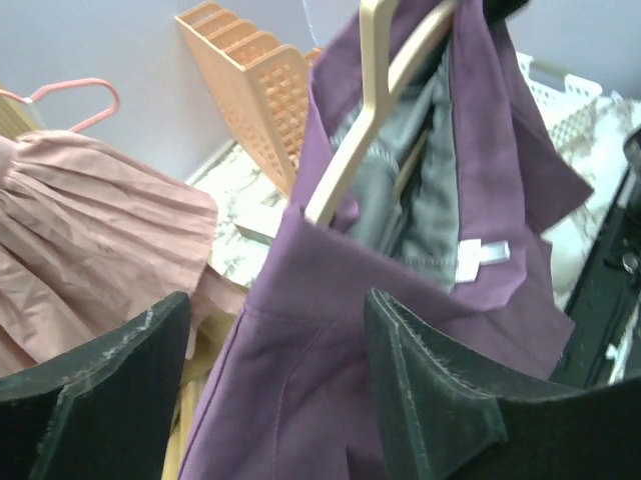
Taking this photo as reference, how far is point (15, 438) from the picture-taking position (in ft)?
0.17

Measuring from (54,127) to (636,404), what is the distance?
82.4 centimetres

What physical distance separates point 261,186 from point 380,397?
2.485 feet

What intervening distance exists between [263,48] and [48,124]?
0.37 metres

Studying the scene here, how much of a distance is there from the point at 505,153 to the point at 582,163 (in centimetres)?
53.9

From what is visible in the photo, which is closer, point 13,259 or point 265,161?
point 13,259

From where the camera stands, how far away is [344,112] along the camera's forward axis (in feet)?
0.90

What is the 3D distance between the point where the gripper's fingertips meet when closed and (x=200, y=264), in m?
0.30

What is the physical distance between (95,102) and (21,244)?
0.46m

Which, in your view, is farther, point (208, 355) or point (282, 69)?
point (282, 69)

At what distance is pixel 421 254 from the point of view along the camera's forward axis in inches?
11.03

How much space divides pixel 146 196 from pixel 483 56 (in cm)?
30.0

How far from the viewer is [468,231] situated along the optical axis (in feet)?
0.85

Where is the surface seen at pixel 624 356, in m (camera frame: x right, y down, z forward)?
(0.341, 0.131, 0.496)

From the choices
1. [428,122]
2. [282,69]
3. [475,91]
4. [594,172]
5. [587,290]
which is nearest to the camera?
[475,91]

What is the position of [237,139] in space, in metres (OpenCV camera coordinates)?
(-0.181, -0.219, 0.940)

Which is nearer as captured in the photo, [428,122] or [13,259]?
[428,122]

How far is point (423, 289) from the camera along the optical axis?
195 mm

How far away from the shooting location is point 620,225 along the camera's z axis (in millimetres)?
602

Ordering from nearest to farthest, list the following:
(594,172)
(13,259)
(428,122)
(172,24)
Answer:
(428,122), (13,259), (594,172), (172,24)

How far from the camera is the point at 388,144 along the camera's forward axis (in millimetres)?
276

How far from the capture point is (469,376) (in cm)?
7.6

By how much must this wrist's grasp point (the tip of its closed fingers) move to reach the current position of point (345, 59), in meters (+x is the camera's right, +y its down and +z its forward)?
(0.030, -0.136, 0.130)

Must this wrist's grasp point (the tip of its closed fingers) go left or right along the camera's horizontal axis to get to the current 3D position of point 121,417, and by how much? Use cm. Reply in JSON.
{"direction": "left", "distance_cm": 2.6}

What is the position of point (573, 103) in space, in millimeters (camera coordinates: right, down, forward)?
(417, -226, 731)

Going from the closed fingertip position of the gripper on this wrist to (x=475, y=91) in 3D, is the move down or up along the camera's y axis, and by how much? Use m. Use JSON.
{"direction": "up", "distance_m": 0.108}

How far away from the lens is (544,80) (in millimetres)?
765
